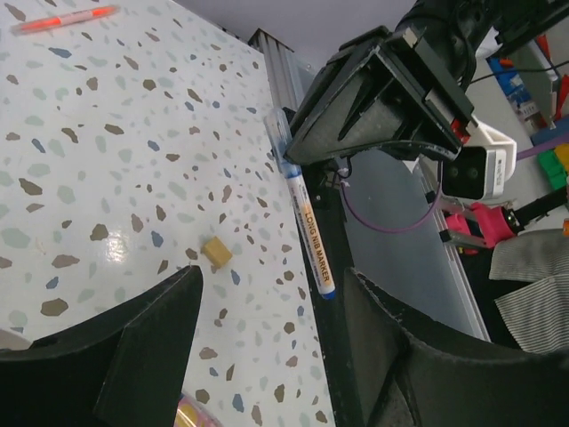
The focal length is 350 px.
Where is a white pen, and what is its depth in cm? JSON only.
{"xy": [276, 120], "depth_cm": 21.2}
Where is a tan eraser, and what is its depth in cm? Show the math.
Location: (214, 249)
Edge pixels: (207, 242), (225, 262)
Apparent size = √((225 − 207)² + (262 − 242)²) = 27 px
Real size ≈ 3.2 cm
Distance = focal length × real size / apparent size = 350 × 3.2 / 27 = 41.5 cm
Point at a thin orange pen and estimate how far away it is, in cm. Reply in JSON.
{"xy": [85, 15], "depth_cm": 42.1}
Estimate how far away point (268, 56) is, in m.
0.691
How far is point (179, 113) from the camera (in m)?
0.467
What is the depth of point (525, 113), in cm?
216.5
